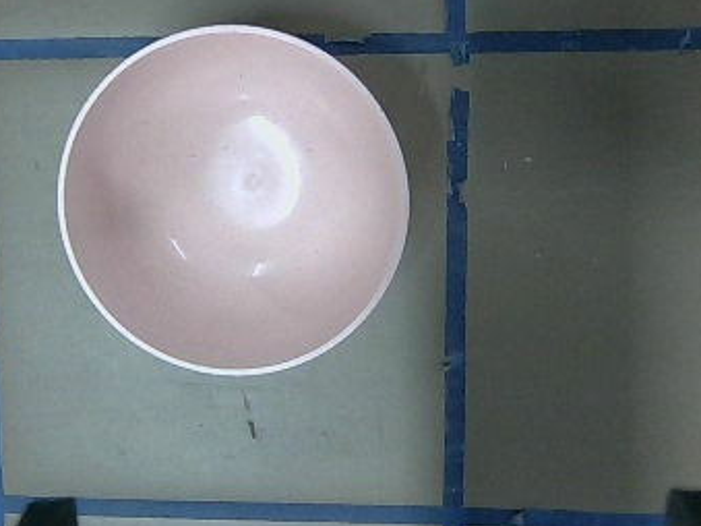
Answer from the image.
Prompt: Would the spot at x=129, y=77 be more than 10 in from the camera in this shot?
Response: yes

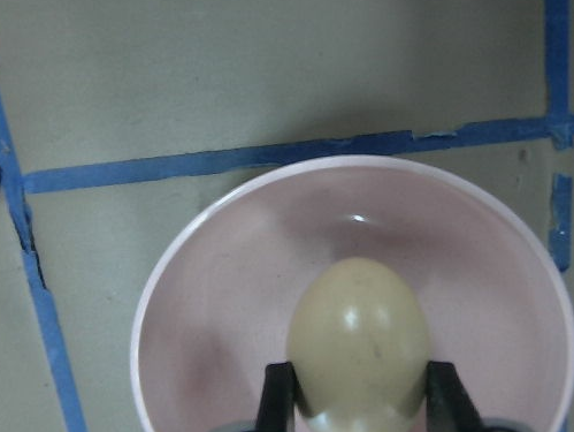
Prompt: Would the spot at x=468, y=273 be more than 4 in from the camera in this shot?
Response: yes

